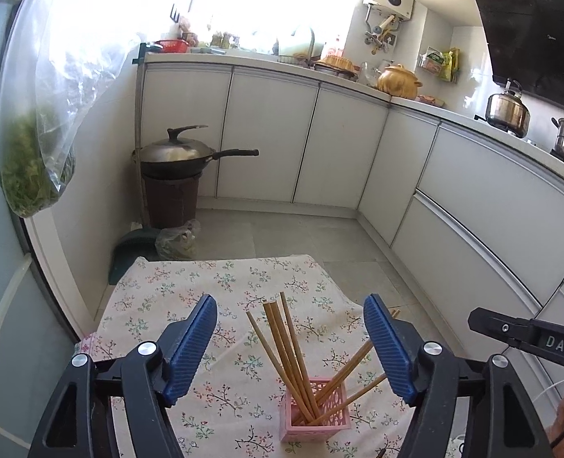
Operator: Can you tell how far the floral tablecloth @ (161, 295) is from the camera in centimeters?
Robot: approximately 45.5 cm
Operator: Between the pink lattice holder @ (317, 414) and the point at (383, 399), what's closest to the camera?
Robot: the pink lattice holder @ (317, 414)
Operator: What depth does the camera see the point at (259, 211) at in centimeters?
Robot: approximately 137.3 cm
Operator: How much distance separates the camera from the lidded wok @ (177, 156) in centimeters?
Robot: approximately 81.7 cm
Operator: Which of these is closer to the viewer: the point at (123, 99) or the point at (155, 368)?
Robot: the point at (155, 368)
Operator: Which has the larger depth value, the point at (212, 364) or the point at (458, 256)?
Robot: the point at (458, 256)
